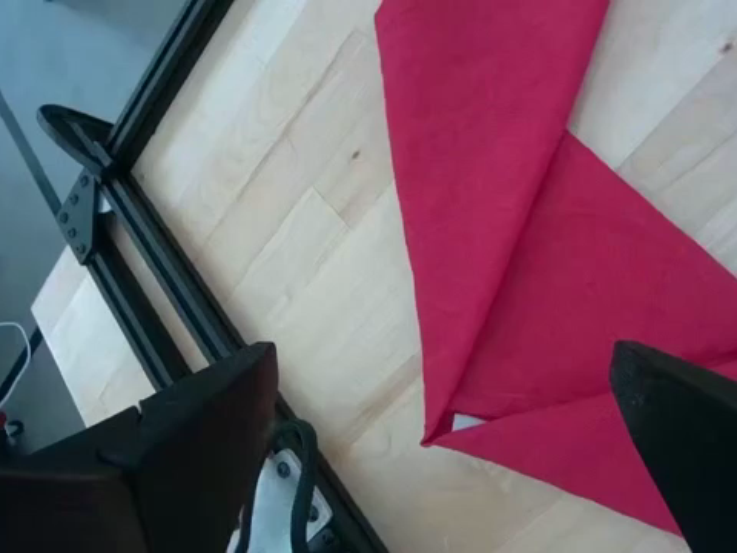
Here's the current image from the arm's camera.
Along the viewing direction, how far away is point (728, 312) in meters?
0.201 meters
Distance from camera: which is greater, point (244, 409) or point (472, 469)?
point (472, 469)
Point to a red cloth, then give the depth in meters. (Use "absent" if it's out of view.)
(553, 263), 0.240 meters
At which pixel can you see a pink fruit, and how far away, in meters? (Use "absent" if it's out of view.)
absent
